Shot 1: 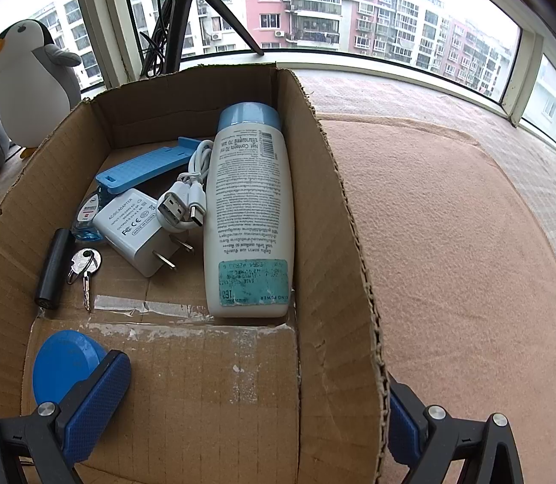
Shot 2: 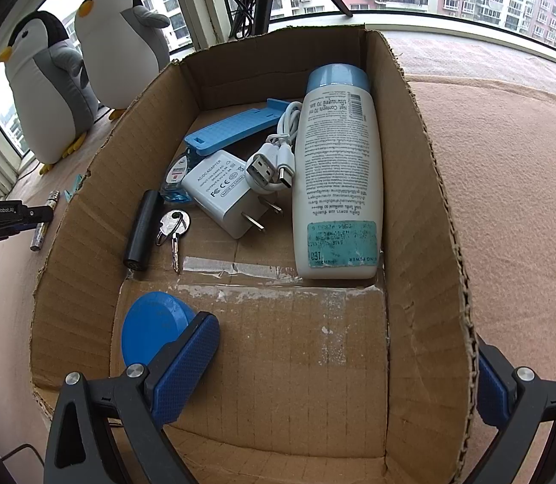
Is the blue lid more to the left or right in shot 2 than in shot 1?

Right

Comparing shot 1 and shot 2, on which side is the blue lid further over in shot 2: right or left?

Right

